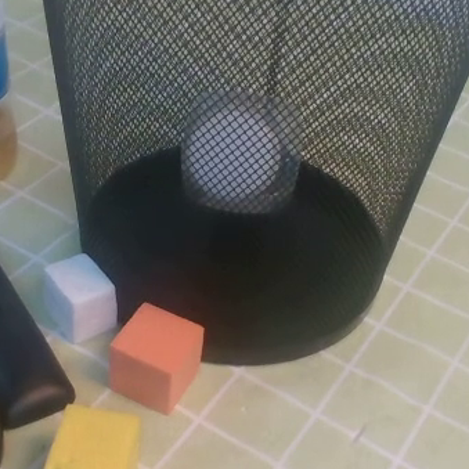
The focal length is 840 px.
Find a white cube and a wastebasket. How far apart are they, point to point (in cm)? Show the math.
White cube: at (80, 296), depth ≈ 44.8 cm
Wastebasket: at (234, 50), depth ≈ 34.6 cm
Difference across the image ≈ 13.3 cm
Depth difference = 44.8 - 34.6 = 10.2 cm
Total distance = sqrt(difference across the image^2 + depth difference^2) = sqrt(13.3^2 + 10.2^2) = 16.8 cm
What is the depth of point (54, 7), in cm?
36.5
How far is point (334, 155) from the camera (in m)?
0.391
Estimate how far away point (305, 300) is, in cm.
45.6
